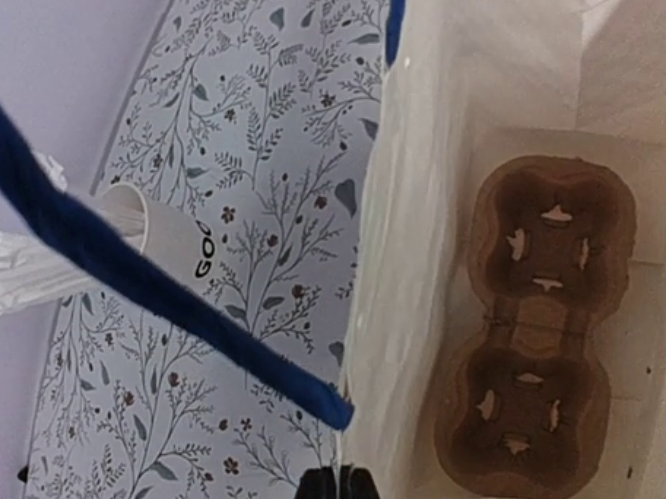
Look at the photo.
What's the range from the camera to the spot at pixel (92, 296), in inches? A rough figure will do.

21in.

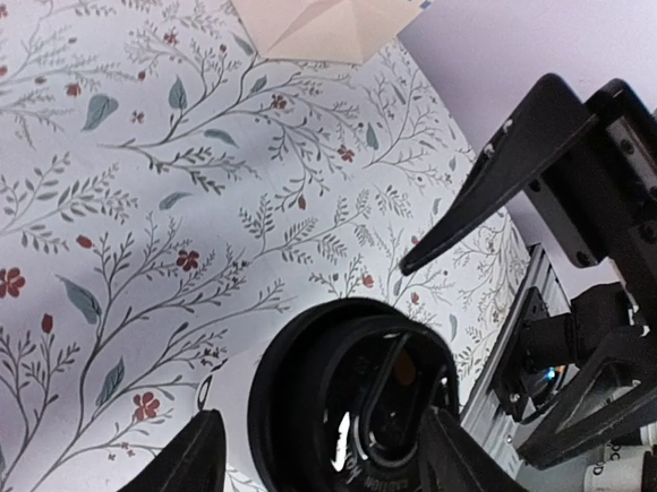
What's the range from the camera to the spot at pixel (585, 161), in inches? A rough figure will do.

5in.

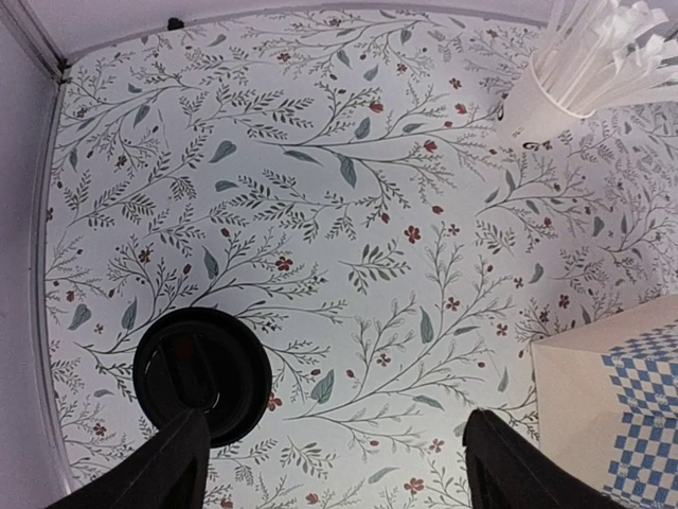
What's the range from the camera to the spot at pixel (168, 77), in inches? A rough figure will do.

14in.

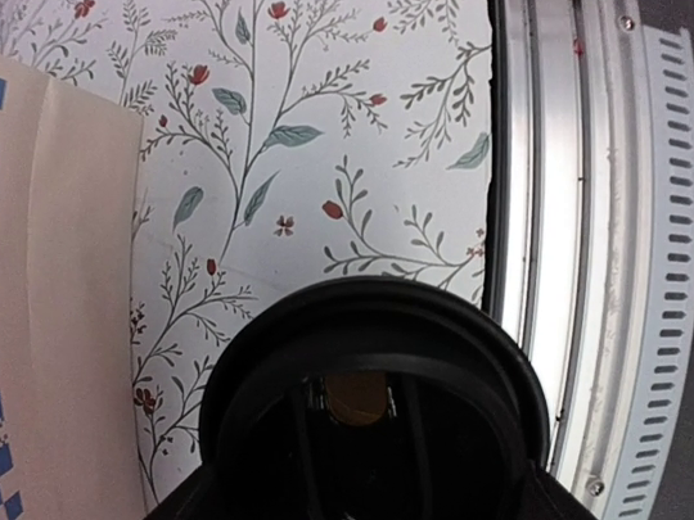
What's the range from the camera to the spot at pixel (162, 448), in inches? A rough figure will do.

9in.

